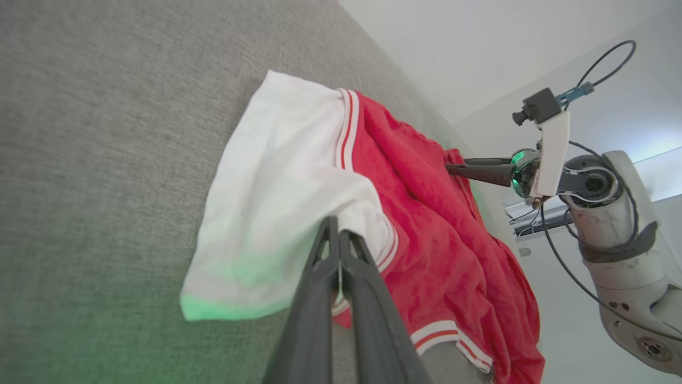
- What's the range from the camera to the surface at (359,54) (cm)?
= 26.0
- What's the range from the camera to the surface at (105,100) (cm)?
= 9.8
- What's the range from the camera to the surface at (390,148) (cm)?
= 21.0
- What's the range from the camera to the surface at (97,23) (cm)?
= 10.4
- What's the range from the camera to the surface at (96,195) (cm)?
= 8.9
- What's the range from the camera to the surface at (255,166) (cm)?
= 12.7
